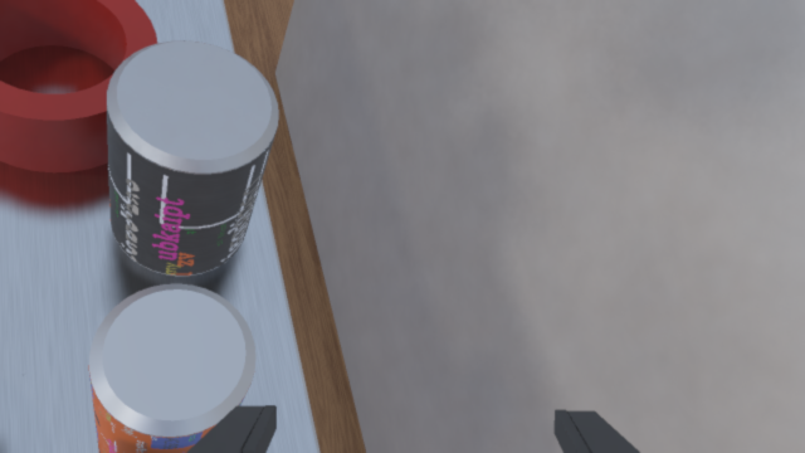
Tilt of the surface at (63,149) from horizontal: 90 degrees
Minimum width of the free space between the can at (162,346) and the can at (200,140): 2.5in
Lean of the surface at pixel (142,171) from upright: 0 degrees
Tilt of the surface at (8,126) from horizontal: 90 degrees
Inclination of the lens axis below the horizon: 55 degrees
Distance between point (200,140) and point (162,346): 4.1in
